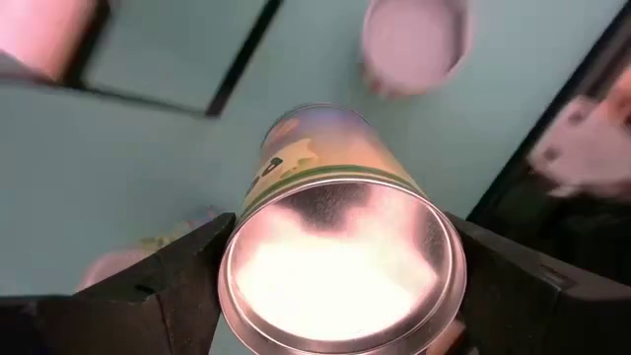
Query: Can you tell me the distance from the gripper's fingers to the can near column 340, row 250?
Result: 0.029 metres.
